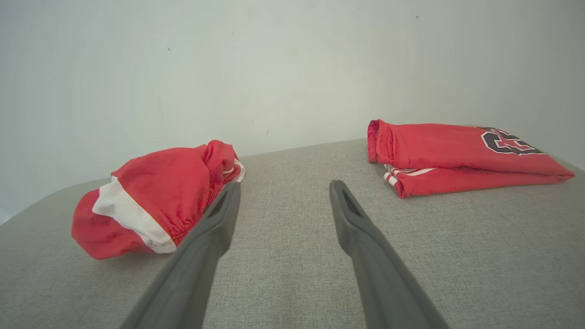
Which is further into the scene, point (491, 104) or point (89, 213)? point (491, 104)
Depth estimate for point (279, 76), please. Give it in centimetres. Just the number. 55.0
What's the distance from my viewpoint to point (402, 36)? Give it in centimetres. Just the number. 49.5
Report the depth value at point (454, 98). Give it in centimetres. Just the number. 54.9
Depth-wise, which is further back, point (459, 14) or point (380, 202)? point (459, 14)
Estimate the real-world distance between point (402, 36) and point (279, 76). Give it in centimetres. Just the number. 29.3
